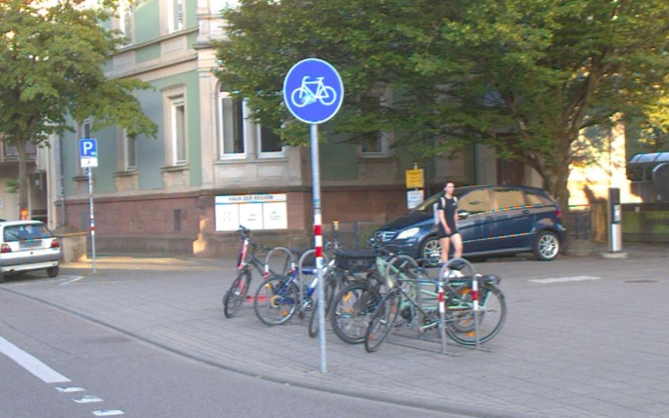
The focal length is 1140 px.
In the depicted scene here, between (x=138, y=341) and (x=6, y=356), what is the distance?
200cm

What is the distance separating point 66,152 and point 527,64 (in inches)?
876

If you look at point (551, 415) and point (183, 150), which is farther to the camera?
point (183, 150)

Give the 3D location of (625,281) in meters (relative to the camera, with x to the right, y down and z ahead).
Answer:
(4.84, 1.15, 19.30)

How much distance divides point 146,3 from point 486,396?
24604 mm

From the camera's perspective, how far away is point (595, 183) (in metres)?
40.3

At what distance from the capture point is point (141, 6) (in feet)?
121

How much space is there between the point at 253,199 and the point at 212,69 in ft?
12.1

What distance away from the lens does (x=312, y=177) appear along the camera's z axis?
33053mm

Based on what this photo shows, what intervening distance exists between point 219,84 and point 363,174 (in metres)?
5.16

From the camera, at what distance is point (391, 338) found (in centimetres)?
1209

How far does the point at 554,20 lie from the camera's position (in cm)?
2374

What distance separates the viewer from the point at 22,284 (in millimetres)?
27696

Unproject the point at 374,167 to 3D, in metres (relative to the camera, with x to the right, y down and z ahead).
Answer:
(1.19, -1.19, 34.52)

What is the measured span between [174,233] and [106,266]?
420cm

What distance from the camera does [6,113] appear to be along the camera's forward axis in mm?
33179

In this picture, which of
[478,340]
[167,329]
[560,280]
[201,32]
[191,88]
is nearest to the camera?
[478,340]

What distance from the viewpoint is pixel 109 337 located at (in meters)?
15.4

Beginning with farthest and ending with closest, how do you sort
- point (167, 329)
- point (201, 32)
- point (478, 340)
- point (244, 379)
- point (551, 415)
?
1. point (201, 32)
2. point (167, 329)
3. point (478, 340)
4. point (244, 379)
5. point (551, 415)

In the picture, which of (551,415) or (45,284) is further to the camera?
(45,284)

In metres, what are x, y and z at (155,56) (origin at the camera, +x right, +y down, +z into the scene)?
(-5.72, -4.64, 36.20)

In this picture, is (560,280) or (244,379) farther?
(560,280)

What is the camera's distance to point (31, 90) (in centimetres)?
3017
